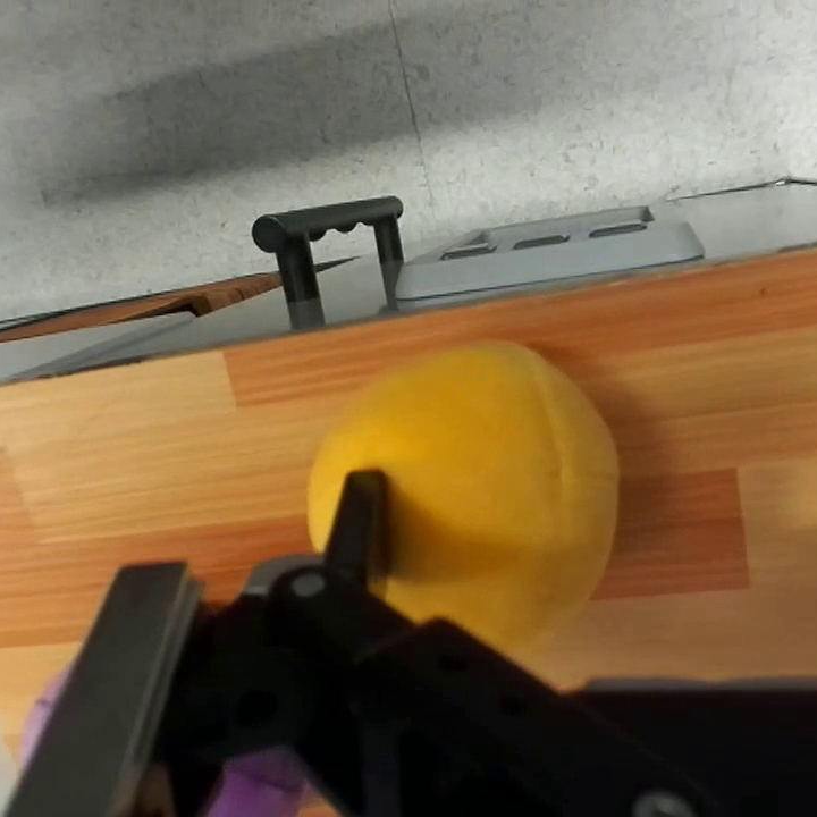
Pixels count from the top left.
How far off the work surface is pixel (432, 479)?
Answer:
4.5 centimeters
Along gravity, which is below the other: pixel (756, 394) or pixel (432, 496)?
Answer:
Pixel (756, 394)
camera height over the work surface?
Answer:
18.9 centimeters
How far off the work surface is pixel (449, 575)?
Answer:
4.9 centimeters
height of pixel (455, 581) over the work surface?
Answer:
4.9 centimeters
